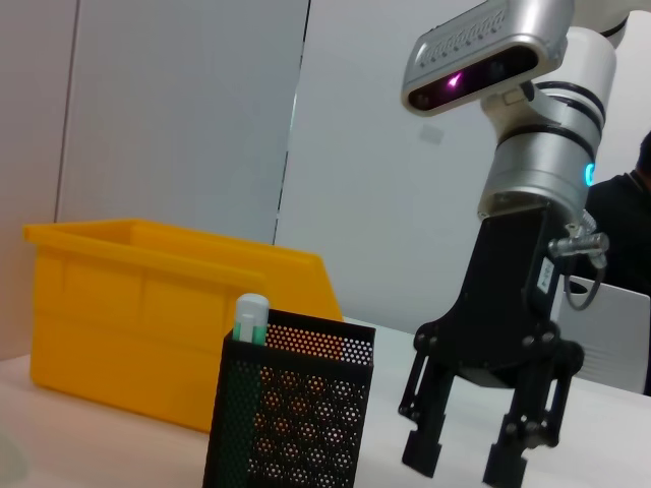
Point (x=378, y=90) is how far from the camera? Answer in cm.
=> 85.3 centimetres
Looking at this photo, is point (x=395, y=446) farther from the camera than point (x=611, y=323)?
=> no
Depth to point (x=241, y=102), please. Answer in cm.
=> 76.1 centimetres
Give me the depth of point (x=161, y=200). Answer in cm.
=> 65.6 centimetres
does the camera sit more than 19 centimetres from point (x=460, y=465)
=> yes
